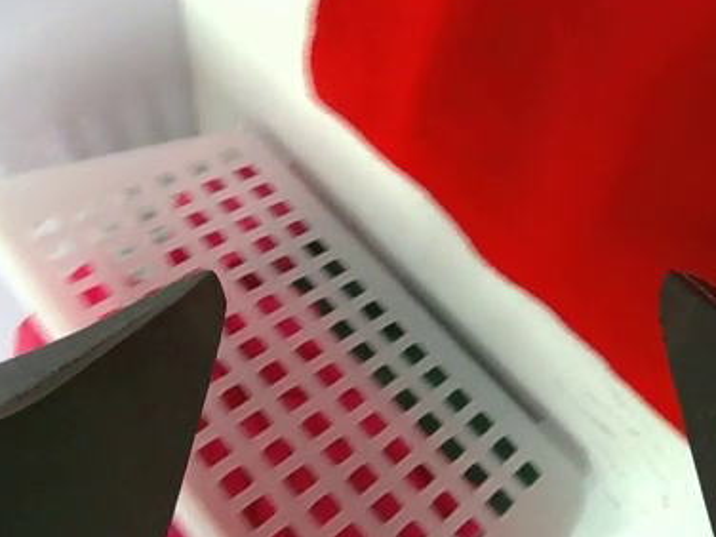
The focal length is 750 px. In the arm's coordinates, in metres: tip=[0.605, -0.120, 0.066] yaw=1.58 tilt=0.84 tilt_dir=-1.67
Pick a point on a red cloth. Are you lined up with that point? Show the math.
Red cloth: at (680, 0)
Going straight down, the gripper lands at: (577, 182)
Offset right in the image ≈ 0.013 m
Offset up in the image ≈ 0.053 m
Image right, in the arm's axes = (cos(yaw), sin(yaw)) = (cos(1.58), sin(1.58)) = (-0.009, 1.000)
Image up, in the arm's axes = (-sin(yaw), cos(yaw)) = (-1.000, -0.009)
Move = offset right * image right + offset up * image up = 0.013 * (-0.009, 1.000) + 0.053 * (-1.000, -0.009) = (-0.053, 0.013) m
Target = tip + move = (0.605, -0.120) + (-0.053, 0.013) = (0.552, -0.107) m
Length of the move = sqrt((-0.053)^2 + 0.013^2) = 0.055 m
Lined up (within 0.02 m)? 0.055 >= 0.02, so no
